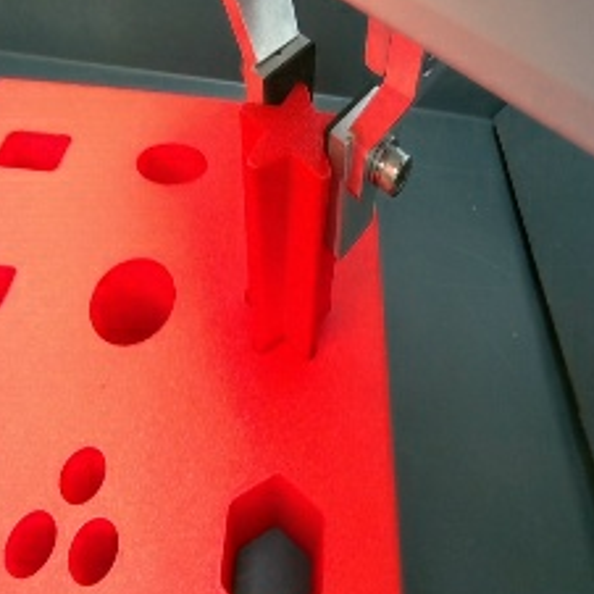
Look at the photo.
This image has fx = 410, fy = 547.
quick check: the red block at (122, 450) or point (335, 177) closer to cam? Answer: point (335, 177)
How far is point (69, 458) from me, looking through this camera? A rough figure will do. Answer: 145 mm
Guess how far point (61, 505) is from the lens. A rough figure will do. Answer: 138 mm
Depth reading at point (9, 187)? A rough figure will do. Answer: 203 mm
